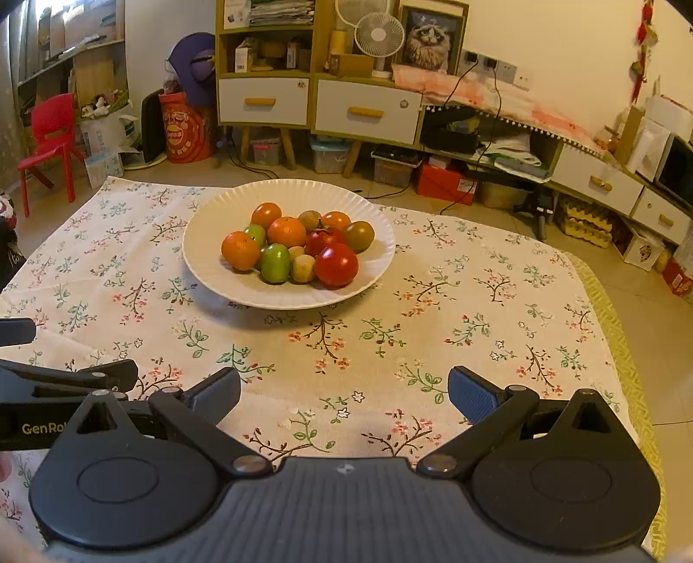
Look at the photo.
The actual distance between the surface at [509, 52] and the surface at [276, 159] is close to 106.9 cm.
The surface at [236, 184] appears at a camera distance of 110.8 cm.
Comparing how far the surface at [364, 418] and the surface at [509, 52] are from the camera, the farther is the surface at [509, 52].
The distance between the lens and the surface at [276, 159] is 120.6 cm.
